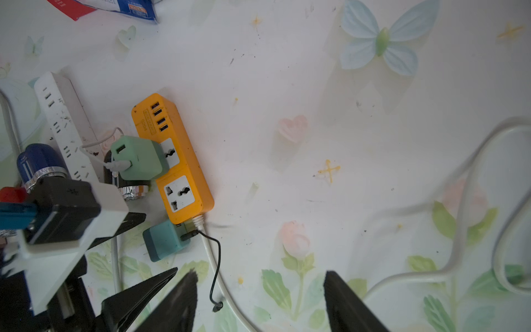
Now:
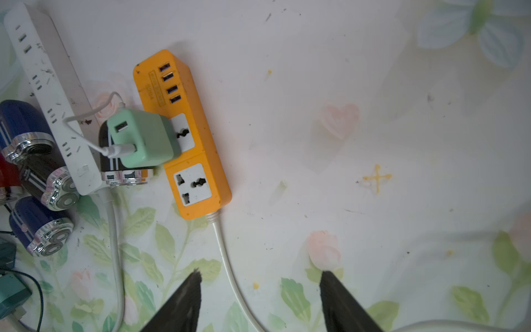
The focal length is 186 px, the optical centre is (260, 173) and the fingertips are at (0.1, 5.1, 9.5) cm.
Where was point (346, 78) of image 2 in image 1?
[294, 97]
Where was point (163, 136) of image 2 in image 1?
[154, 156]
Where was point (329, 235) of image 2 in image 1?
[298, 224]
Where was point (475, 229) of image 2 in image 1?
[415, 203]
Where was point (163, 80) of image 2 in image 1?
[154, 115]
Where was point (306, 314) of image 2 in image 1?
[287, 303]
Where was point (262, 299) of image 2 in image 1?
[246, 293]
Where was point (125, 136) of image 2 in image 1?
[123, 156]
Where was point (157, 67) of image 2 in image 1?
[149, 106]
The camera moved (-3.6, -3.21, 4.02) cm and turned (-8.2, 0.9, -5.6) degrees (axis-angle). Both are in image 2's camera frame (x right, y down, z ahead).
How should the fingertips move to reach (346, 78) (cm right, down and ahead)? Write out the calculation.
Same point in image 1: (294, 97)
Lens distortion: small
Corrected for the turn = (294, 97) rotated by (8.2, -0.9, 5.6) degrees = (302, 68)
Parallax in x = 302 − 346 = -44 px
Pixels from centre = 302 − 260 = 42 px
Depth = (focal length × move right − pixels from centre × move ahead) / parallax = (186 × (-3.6) − 42 × 4.02) / (-44) = (-669.6 − 168.84) / (-44) = -838.44 / (-44) = 19.1 cm
Right of the camera ≈ 8.9 cm
Down from the camera ≈ -9.1 cm
Offset = (right, down, depth) − fingertips = (8.9, -9.1, 19.1) − (0.1, 5.1, 9.5) = (8.8, -14.2, 9.6) cm
Between the fingers? no
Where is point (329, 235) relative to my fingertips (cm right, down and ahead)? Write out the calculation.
Same point in image 1: (298, 224)
Lens distortion: small
Corrected for the turn = (298, 224) rotated by (8.2, -0.9, 5.6) degrees = (290, 199)
Parallax in x = 290 − 329 = -39 px
Pixels from centre = 290 − 260 = 30 px
Depth = (focal length × move right − pixels from centre × move ahead) / parallax = (186 × (-3.6) − 30 × 4.02) / (-39) = (-669.6 − 120.6) / (-39) = -790.2 / (-39) = 20.3 cm
Right of the camera ≈ 7.5 cm
Down from the camera ≈ 6.3 cm
Offset = (right, down, depth) − fingertips = (7.5, 6.3, 20.3) − (0.1, 5.1, 9.5) = (7.4, 1.2, 10.8) cm
Between the fingers? no
